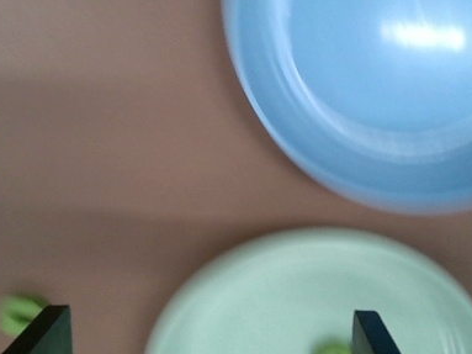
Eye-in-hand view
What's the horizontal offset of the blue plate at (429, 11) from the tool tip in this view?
105 mm to the right

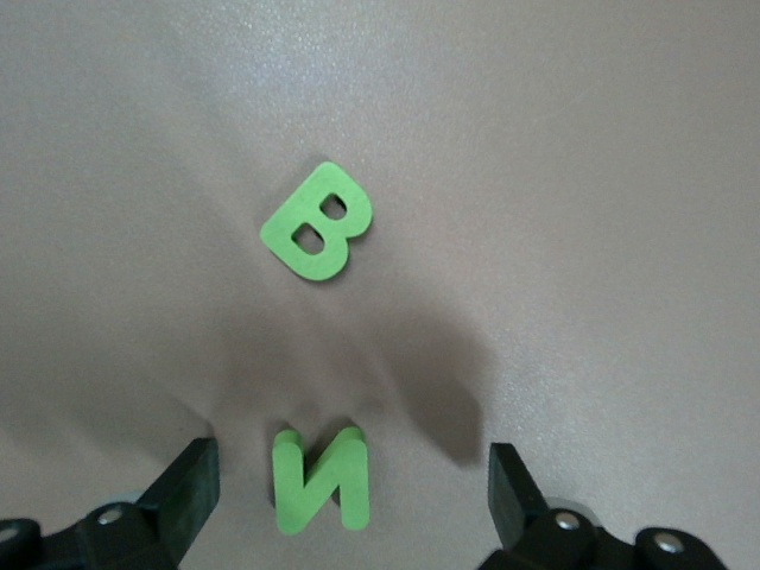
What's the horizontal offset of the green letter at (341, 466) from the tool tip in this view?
3 mm to the left

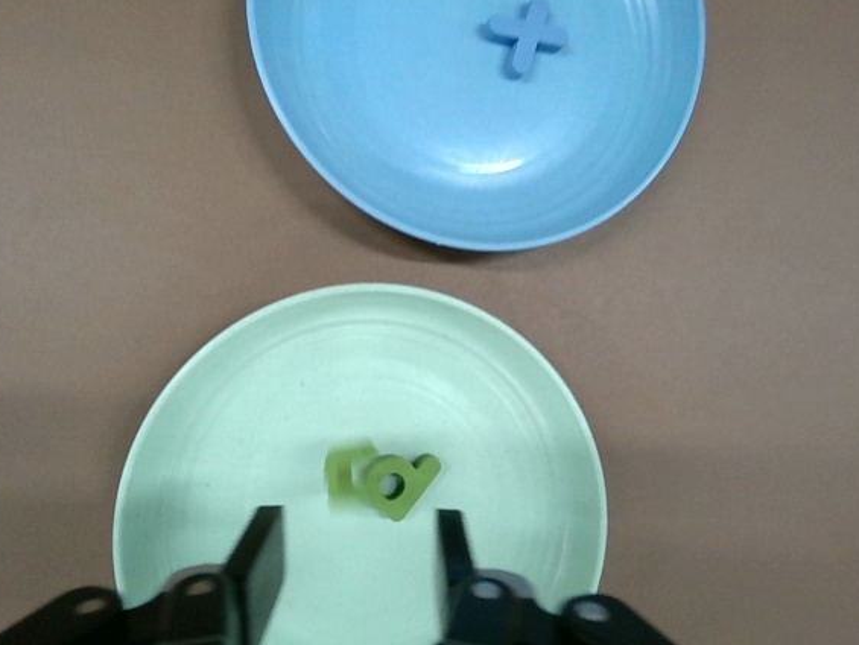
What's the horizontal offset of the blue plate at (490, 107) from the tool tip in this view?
53 mm to the right

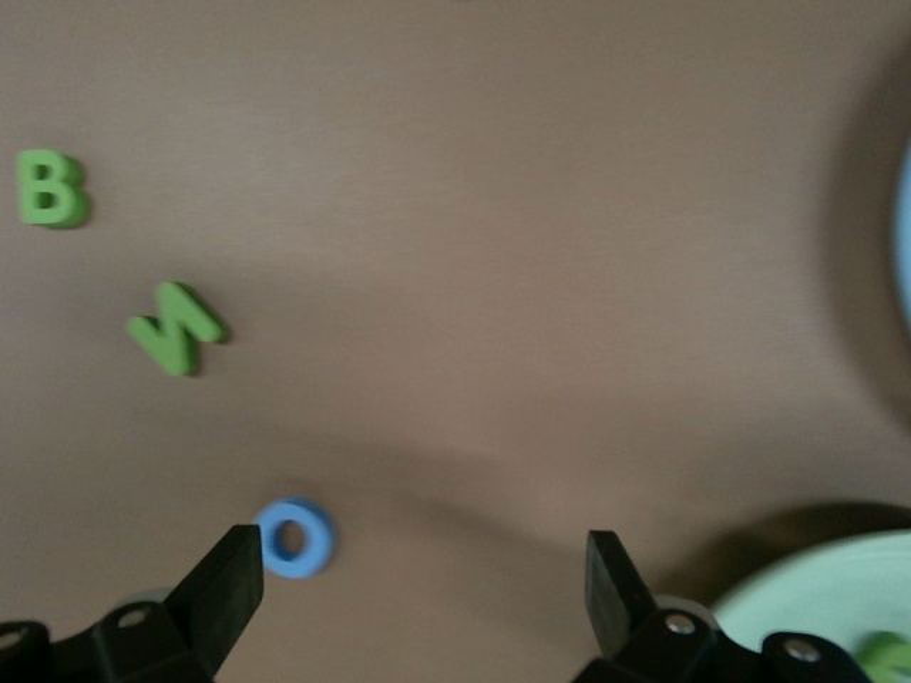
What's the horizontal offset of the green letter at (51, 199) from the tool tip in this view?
166 mm to the left

